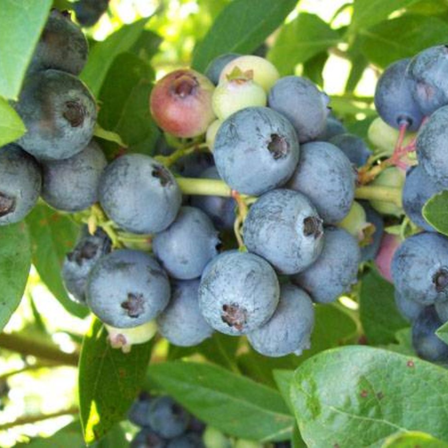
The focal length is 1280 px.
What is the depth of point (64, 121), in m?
0.225
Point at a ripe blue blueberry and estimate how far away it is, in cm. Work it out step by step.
Pixel: (55, 115)
Opposite edges: (52, 69), (58, 159)
Apparent size = sqrt((58 - 52)^2 + (159 - 69)^2) = 90 px
Real size ≈ 1.6 cm
Distance = focal length * real size / apparent size = 1280 * 1.6 / 90 = 22.8 cm
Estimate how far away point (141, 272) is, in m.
0.242
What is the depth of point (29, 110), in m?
0.223
